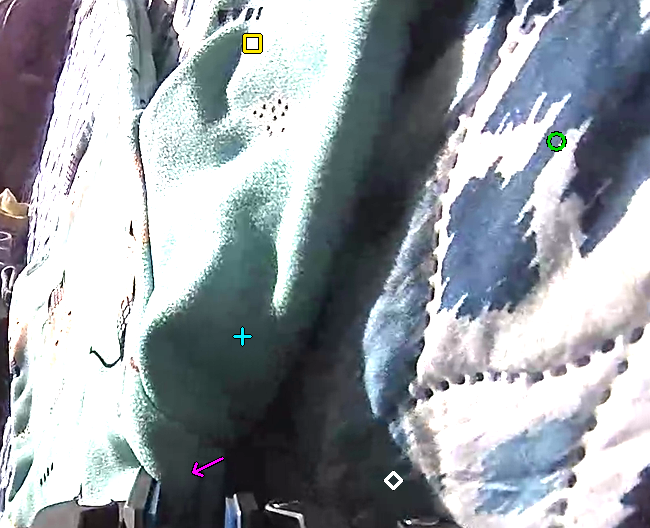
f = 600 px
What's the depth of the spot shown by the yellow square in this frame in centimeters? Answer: In camera coordinates, the spot shown by the yellow square has a depth of 16.7 cm.
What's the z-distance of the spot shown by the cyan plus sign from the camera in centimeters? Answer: The spot shown by the cyan plus sign is at a depth of 13.5 cm.
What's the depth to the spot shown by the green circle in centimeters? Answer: The range from the camera to the spot shown by the green circle is 8.2 cm.
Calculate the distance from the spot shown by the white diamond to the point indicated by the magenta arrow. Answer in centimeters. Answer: A straight line from the spot shown by the white diamond to the point indicated by the magenta arrow would be 5.4 cm long.
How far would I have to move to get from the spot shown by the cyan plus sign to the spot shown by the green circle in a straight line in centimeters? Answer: As the crow flies, the spot shown by the cyan plus sign to the spot shown by the green circle is 8.2 cm.
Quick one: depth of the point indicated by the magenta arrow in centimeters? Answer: The camera is separated from the point indicated by the magenta arrow by 13.6 cm.
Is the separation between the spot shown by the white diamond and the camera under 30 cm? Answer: yep
